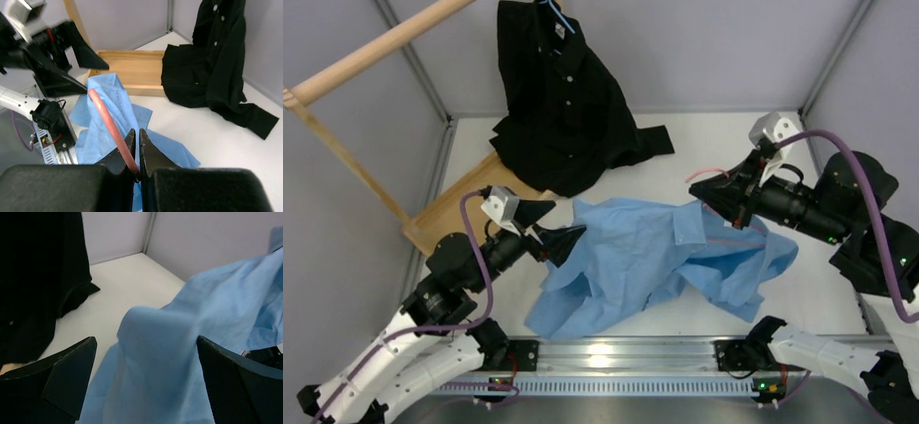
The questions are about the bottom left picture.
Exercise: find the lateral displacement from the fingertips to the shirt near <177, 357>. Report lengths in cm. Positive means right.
+2.8

